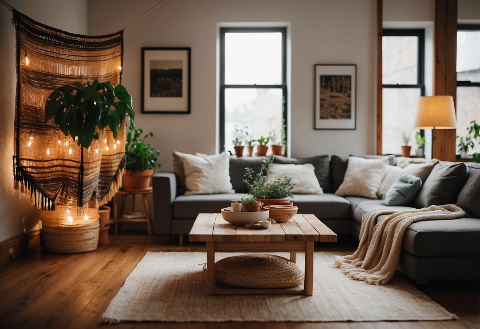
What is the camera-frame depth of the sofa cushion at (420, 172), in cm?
356.1
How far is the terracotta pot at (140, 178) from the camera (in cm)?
434.0
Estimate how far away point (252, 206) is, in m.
2.717
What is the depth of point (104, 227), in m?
3.945
